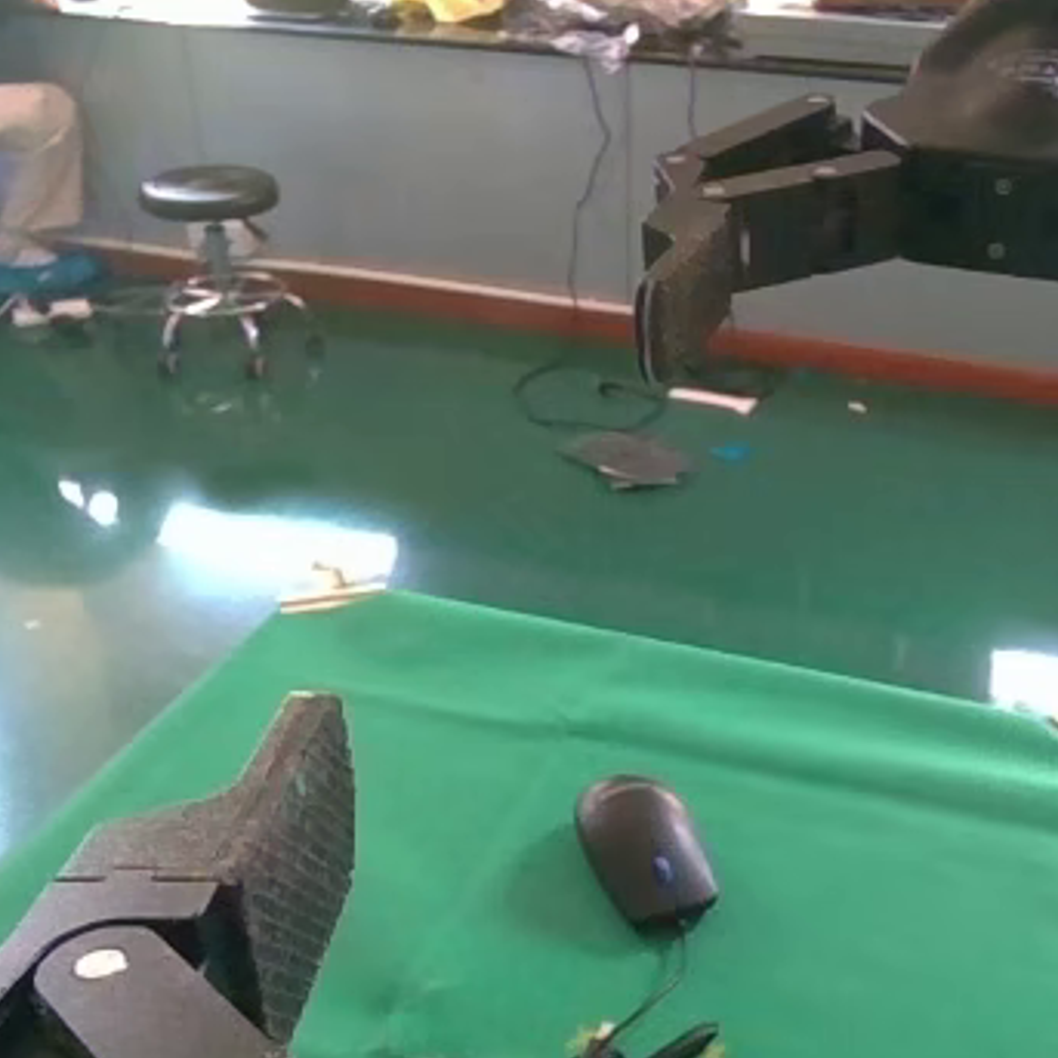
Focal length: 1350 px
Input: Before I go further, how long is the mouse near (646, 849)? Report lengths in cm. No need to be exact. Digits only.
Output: 10
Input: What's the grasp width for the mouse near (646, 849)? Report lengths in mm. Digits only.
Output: 60
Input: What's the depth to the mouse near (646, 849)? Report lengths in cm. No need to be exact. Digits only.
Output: 72
